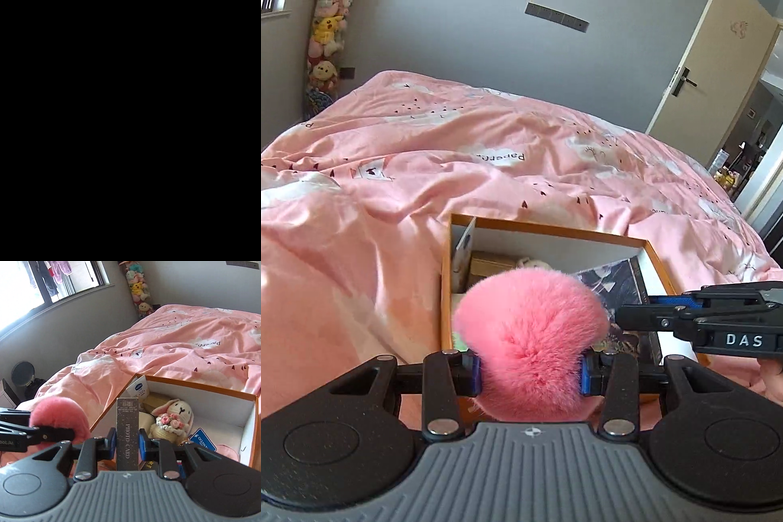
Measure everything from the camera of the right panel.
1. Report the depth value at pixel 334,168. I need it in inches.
18.8 in
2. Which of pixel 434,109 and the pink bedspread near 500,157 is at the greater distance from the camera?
Pixel 434,109
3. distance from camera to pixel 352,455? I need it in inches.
1.8 in
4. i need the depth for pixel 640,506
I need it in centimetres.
3.6 cm
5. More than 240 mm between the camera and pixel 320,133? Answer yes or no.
Yes
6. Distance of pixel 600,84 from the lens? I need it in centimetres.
183.3 cm
